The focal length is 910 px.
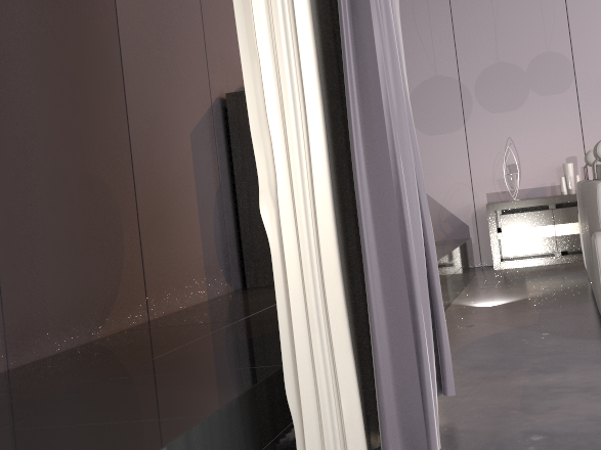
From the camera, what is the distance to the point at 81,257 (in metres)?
3.45

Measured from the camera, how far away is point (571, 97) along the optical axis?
25.1ft

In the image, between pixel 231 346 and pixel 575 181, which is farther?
pixel 575 181

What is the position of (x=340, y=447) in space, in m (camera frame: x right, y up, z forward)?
(0.10, -0.52, 2.16)

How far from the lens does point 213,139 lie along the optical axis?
4.85m

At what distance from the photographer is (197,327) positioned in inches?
137

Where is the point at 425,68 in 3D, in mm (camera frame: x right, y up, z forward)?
(1117, 1406, 7996)

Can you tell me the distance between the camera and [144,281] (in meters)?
3.93

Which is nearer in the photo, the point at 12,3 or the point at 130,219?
the point at 12,3

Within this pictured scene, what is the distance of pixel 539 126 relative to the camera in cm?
775

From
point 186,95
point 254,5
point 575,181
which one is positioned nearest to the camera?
point 254,5

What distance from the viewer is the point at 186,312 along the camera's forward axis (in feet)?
13.4

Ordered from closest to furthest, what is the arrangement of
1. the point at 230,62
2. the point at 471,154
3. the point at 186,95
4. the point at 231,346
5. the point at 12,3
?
the point at 231,346 → the point at 12,3 → the point at 186,95 → the point at 230,62 → the point at 471,154

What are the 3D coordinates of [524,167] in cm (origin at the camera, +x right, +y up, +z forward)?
(196, 50, 780)

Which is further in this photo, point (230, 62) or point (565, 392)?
point (230, 62)

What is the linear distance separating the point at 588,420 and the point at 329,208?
0.99 m

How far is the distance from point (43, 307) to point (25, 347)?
0.17m

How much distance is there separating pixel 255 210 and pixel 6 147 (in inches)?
80.5

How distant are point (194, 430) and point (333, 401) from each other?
1.43 feet

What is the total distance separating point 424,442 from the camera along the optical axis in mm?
2353

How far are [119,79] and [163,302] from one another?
992mm

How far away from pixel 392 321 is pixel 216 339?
0.89 m

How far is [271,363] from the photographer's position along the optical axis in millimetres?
2445
